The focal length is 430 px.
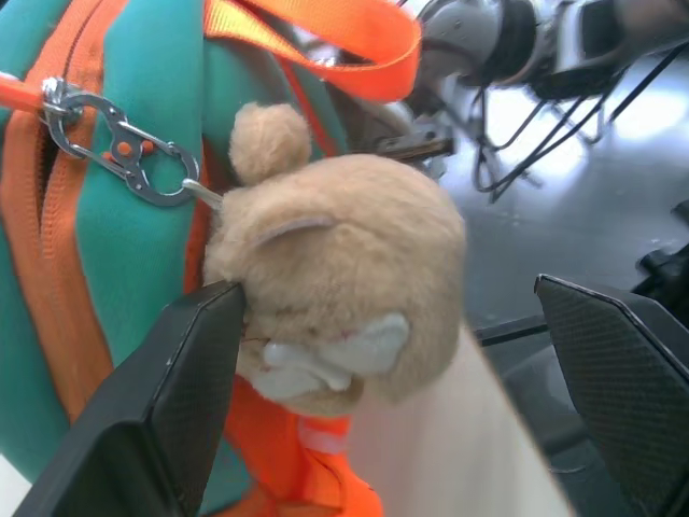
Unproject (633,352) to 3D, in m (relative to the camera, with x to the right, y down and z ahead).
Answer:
(0.048, 0.016, 0.070)

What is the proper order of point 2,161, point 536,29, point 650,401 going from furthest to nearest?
point 536,29 → point 2,161 → point 650,401

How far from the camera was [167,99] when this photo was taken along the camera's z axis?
102 mm

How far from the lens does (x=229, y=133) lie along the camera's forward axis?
4.35 inches

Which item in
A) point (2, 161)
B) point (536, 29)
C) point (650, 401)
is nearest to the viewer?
point (650, 401)

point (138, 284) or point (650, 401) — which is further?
point (138, 284)

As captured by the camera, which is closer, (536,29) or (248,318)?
(248,318)

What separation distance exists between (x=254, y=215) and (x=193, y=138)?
0.028m

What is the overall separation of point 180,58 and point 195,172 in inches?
1.14

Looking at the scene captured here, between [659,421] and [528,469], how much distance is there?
0.267 metres

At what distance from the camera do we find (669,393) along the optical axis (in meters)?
0.062

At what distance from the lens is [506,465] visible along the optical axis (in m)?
0.291

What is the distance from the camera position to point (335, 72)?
13.0 cm

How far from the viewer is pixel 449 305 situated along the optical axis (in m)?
0.105

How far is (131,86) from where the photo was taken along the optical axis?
0.098 m

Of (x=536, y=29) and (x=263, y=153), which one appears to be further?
(x=536, y=29)

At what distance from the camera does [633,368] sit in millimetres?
70

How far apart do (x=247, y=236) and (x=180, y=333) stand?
0.101ft

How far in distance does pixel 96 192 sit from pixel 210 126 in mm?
32

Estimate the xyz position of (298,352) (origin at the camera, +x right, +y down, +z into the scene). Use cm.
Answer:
(-1.1, 2.3, 10.4)

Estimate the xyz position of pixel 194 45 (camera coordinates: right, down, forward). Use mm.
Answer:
(-38, -55, 107)

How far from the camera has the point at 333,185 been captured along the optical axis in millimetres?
99
